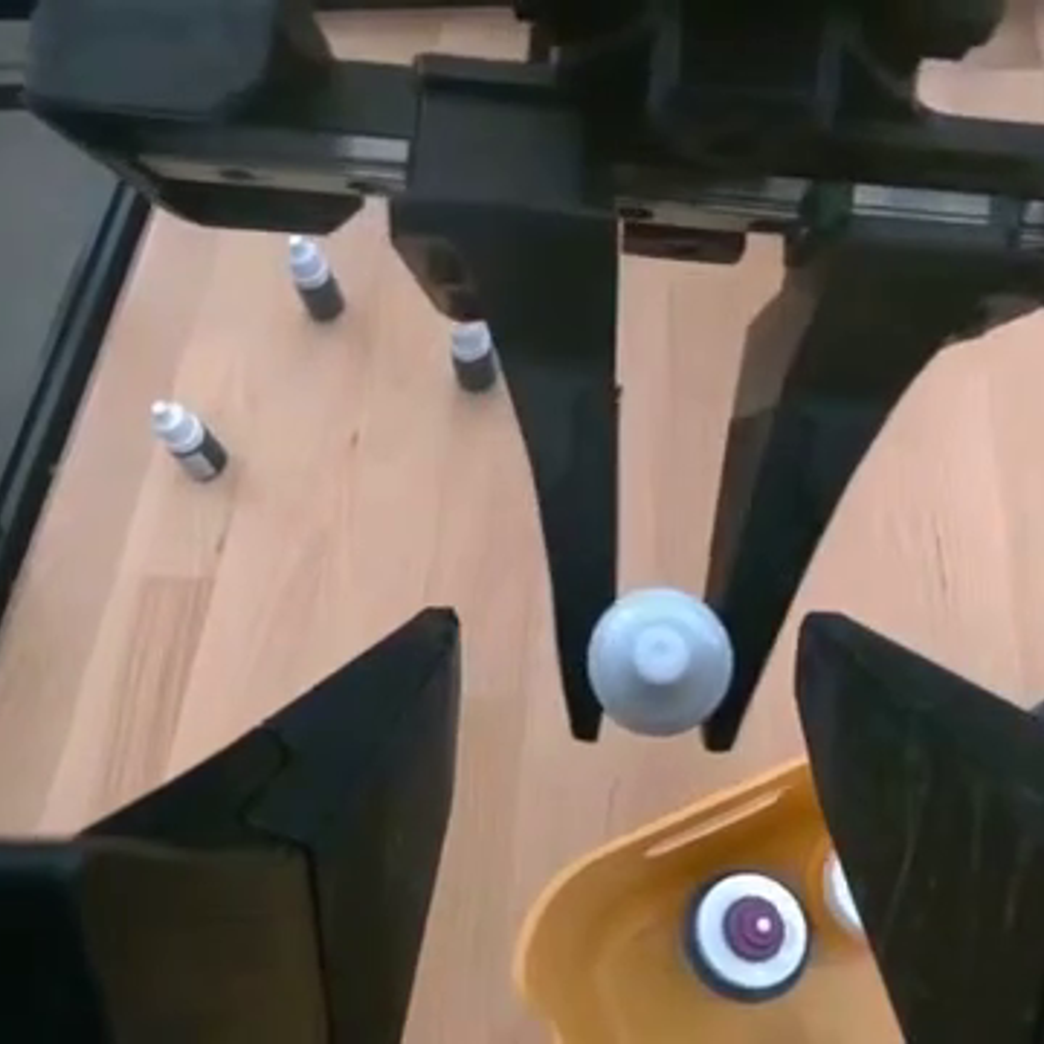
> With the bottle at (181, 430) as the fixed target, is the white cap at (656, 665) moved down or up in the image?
up
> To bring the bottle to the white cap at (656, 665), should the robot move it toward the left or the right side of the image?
right
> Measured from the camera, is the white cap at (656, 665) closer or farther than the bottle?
closer
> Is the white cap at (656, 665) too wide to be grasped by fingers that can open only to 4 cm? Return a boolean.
false
